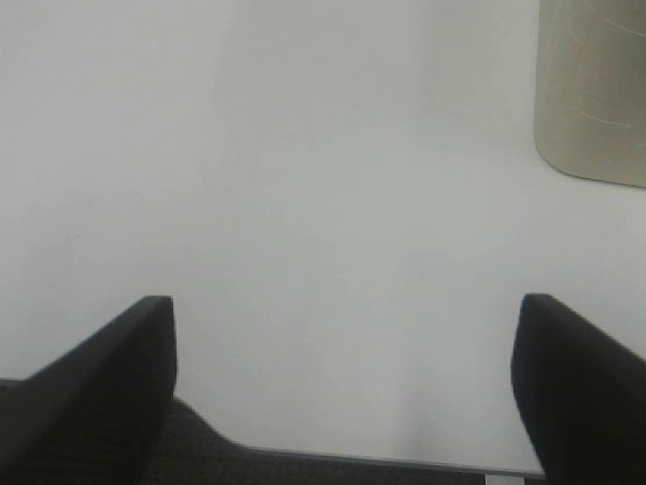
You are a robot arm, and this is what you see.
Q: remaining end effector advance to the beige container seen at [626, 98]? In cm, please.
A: 20.7 cm
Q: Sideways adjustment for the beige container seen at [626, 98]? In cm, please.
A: Right: 15.6 cm
